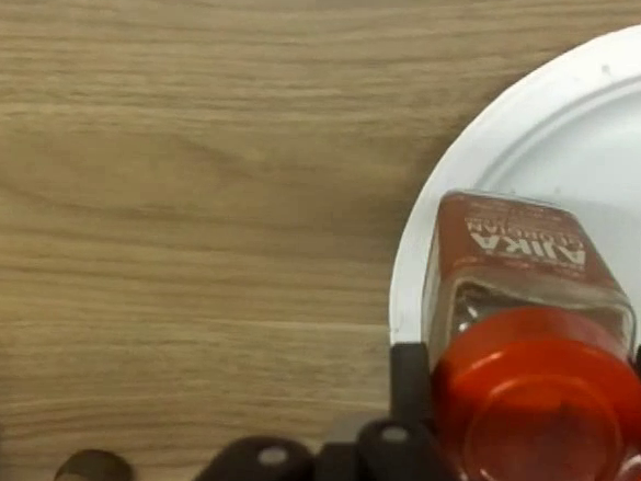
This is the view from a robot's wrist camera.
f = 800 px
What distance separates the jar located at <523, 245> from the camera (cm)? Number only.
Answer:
19.2
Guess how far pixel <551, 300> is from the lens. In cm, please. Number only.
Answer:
16.7
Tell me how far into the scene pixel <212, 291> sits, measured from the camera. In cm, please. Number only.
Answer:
33.4
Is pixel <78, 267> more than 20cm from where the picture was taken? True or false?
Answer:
true
